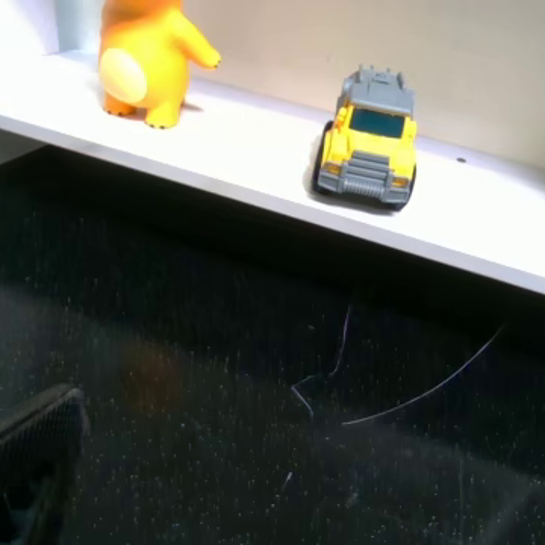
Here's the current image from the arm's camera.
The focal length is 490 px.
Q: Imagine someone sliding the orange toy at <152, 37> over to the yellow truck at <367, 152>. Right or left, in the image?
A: right
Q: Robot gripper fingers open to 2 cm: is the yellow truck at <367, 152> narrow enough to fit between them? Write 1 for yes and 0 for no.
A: 0
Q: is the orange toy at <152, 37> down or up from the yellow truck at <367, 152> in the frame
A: up
